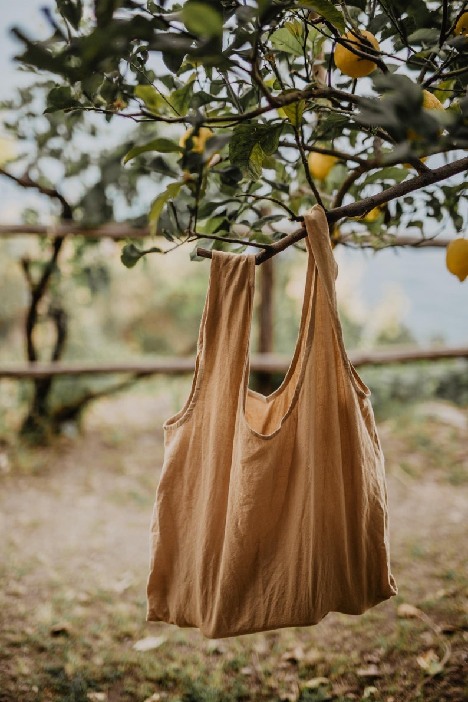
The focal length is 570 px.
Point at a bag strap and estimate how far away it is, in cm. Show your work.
Pixel: (329, 282)
Opposite edges: (312, 208), (360, 396)
Span in pixels = √((360 − 312)² + (396 − 208)²) = 194 px
Actual span ≈ 28.1 cm
Distance from the camera = focal length × actual span ÷ span in pixels = 570 × 28.1 ÷ 194 = 82.6 cm
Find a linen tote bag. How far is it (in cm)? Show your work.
Pixel: (269, 473)
Opposite edges: (259, 630), (305, 216)
Span in pixels = √((305 − 259)² + (630 − 216)²) = 417 px
Actual span ≈ 62.9 cm
Distance from the camera = focal length × actual span ÷ span in pixels = 570 × 62.9 ÷ 417 = 86.0 cm
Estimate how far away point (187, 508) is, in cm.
91.5
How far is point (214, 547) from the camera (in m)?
0.883
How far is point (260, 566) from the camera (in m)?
0.860
